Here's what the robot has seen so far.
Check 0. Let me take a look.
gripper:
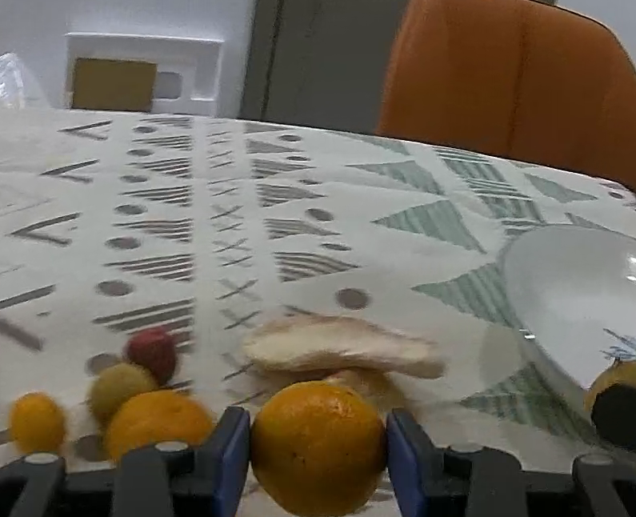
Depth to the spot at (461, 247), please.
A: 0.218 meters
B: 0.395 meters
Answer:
B
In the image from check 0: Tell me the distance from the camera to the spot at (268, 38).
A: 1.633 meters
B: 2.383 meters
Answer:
A
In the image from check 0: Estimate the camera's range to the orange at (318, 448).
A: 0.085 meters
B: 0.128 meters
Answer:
B
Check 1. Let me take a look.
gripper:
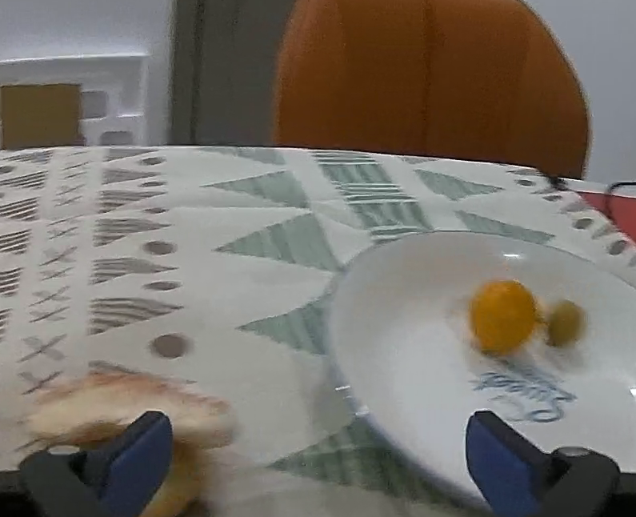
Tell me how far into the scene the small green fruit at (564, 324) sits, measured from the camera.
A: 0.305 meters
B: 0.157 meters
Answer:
A
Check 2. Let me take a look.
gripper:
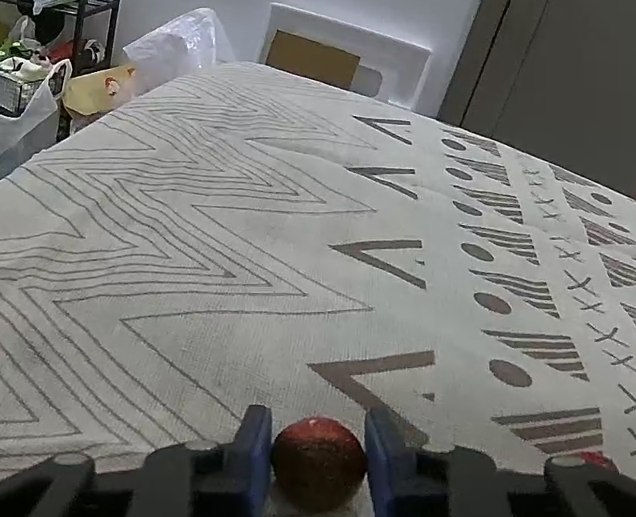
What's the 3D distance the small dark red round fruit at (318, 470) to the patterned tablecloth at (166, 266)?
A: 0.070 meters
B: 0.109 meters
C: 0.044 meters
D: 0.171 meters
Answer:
B
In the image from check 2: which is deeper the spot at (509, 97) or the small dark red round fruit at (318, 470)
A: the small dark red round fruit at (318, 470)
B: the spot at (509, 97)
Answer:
B
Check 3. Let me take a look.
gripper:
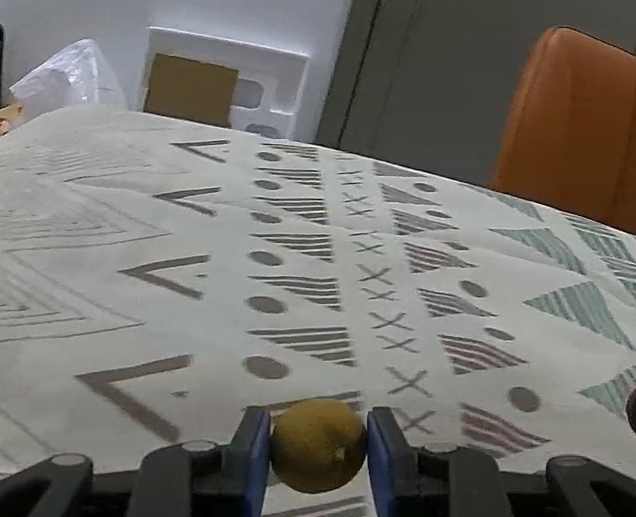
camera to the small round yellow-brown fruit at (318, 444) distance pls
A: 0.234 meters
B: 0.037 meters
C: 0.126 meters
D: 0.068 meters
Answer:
C
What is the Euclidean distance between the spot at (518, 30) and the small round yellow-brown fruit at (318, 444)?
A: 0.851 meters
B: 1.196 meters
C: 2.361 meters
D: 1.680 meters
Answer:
D
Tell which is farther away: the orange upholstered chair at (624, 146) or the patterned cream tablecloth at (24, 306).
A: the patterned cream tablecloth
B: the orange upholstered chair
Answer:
B
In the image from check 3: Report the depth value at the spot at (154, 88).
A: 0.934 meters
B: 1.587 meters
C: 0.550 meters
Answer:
B
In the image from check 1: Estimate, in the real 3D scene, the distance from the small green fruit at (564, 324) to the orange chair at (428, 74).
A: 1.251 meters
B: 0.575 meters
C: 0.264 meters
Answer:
B
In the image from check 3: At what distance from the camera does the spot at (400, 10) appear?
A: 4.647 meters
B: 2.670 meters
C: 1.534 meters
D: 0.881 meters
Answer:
C
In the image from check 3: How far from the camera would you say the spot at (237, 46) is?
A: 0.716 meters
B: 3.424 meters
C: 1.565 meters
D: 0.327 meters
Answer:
C
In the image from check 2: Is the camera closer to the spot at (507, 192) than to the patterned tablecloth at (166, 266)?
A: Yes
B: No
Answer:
B
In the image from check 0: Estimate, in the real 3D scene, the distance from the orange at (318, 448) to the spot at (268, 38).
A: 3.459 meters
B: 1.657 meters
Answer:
B
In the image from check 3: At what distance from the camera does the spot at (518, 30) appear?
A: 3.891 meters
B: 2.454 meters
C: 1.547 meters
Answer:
C
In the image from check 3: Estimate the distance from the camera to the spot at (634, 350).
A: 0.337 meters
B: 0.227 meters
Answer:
A
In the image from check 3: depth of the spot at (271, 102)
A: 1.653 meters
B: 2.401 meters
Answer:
A
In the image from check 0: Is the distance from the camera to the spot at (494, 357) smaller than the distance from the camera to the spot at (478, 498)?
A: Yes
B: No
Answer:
B
